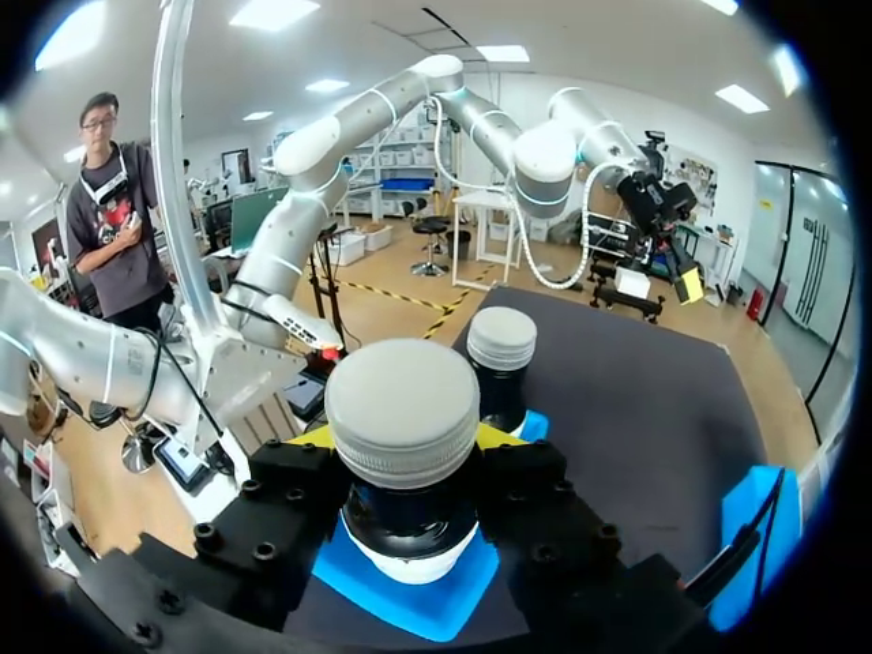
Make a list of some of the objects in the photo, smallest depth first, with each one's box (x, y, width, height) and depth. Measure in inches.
white storage box: [614, 267, 36, 31], 77.3 in
white table: [452, 191, 68, 101], 80.1 in
black stool: [410, 219, 38, 58], 97.1 in
white storage box: [328, 232, 39, 34], 110.9 in
white storage box: [365, 225, 27, 27], 127.1 in
white storage box: [488, 222, 20, 19], 133.7 in
white table: [341, 184, 42, 44], 139.8 in
white storage box: [529, 221, 20, 22], 144.8 in
white storage box: [413, 147, 22, 19], 151.4 in
white storage box: [382, 199, 17, 16], 174.9 in

